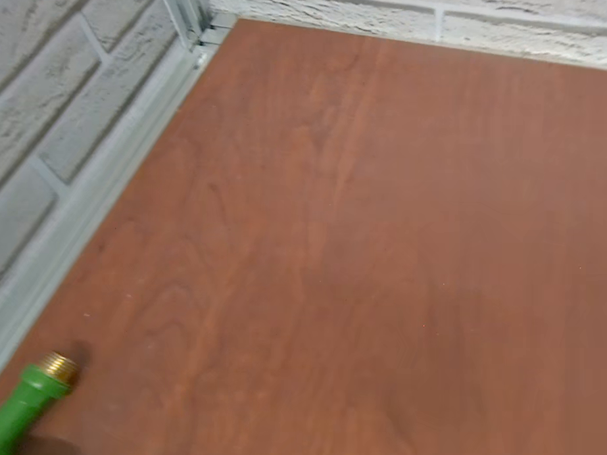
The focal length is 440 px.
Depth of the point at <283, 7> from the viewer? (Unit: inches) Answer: 21.6 inches
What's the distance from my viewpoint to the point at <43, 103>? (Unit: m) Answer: 0.440 meters
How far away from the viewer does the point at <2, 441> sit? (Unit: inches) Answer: 12.1 inches
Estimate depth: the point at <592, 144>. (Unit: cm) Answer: 35.3 centimeters
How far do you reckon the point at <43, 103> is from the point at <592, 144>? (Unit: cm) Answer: 47.3 centimeters
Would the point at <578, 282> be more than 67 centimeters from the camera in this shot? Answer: no
